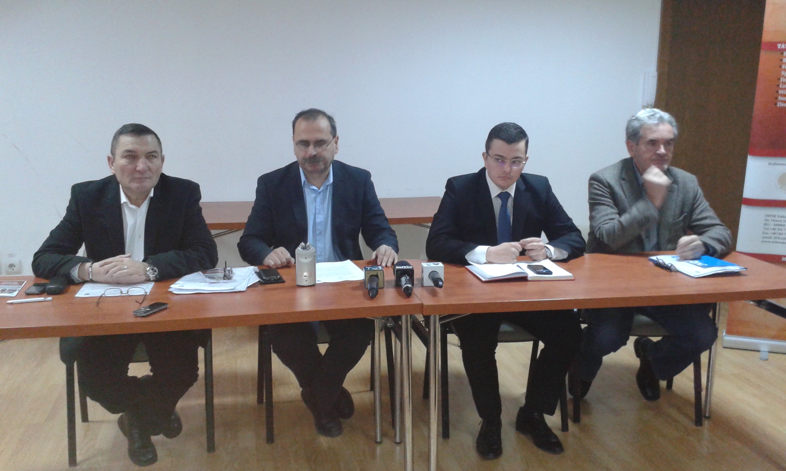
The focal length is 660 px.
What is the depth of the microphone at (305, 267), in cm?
223.5
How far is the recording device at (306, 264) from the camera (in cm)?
223.5
